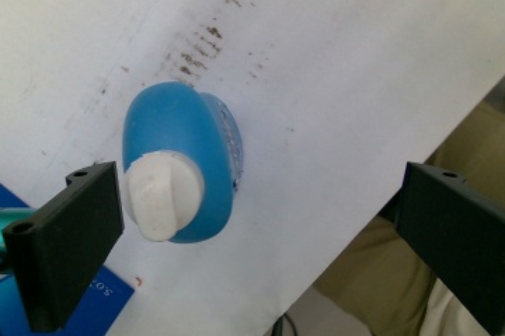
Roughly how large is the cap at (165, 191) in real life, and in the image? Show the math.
Physical size ≈ 3.4 cm
Edge pixels: (159, 152), (172, 238)
Size in pixels = sqrt((172 - 159)^2 + (238 - 152)^2) = 87 px
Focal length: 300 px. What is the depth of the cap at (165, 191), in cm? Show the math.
Distance = focal length * physical size / size in pixels = 300 * 3.4 / 87 = 11.7 cm
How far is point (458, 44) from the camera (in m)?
0.276
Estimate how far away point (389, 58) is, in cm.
28.2
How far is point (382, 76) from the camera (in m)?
0.284
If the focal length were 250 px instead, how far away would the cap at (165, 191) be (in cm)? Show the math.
Distance = focal length * physical size / size in pixels = 250 * 3.4 / 87 = 9.8 cm
